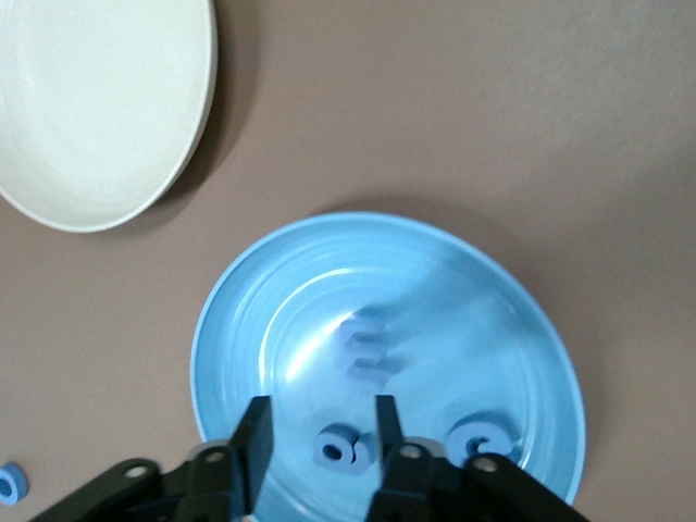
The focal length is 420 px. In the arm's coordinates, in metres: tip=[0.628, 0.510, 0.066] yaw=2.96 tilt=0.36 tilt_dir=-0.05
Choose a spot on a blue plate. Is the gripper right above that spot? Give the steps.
Blue plate: pixel (349, 307)
Spot straight below the gripper: (367, 361)
Error right in the picture ≈ -0.010 m
Error up in the picture ≈ 0.028 m
Picture right, in the arm's axes = (cos(yaw), sin(yaw)) = (cos(2.96), sin(2.96)) = (-0.984, 0.181)
Picture up, in the arm's axes = (-sin(yaw), cos(yaw)) = (-0.181, -0.984)
Move = error right * picture right + error up * picture up = -0.010 * (-0.984, 0.181) + 0.028 * (-0.181, -0.984) = (0.005, -0.029) m
Goal = tip + move = (0.628, 0.510) + (0.005, -0.029) = (0.633, 0.481) m
Length of the move = sqrt(0.005^2 + (-0.029)^2) = 0.029 m
Lined up (within 0.02 m)? 0.029 >= 0.02, so no
